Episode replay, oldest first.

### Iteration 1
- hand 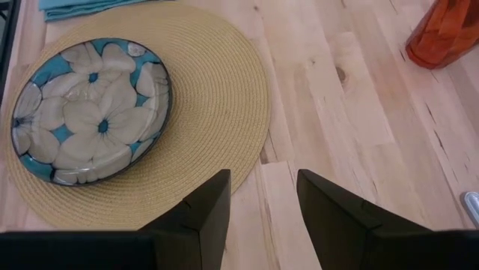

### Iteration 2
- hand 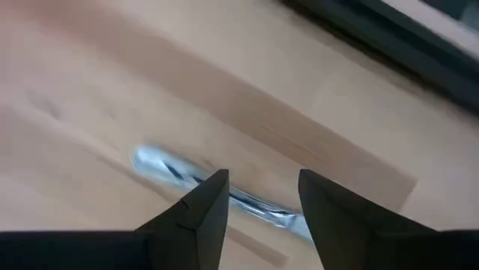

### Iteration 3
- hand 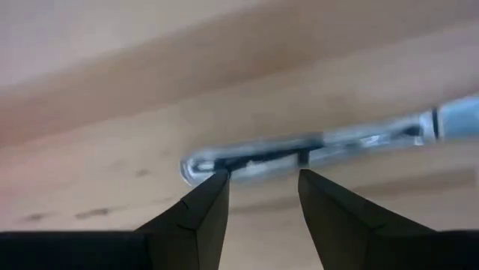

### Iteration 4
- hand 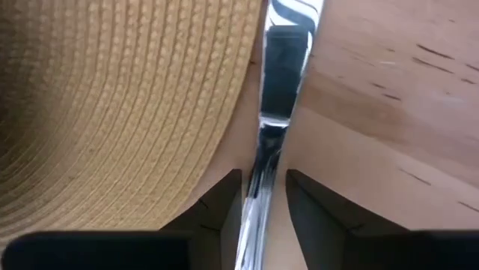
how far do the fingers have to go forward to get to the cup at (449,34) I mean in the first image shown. Around 21.8 centimeters to go.
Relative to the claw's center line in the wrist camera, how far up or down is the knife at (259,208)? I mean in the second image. Shift 4.3 centimeters down to line up.
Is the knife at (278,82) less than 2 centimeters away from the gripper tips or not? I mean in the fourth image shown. nope
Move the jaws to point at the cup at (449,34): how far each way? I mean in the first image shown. Just 23.8 centimeters to the right and 7.0 centimeters up.
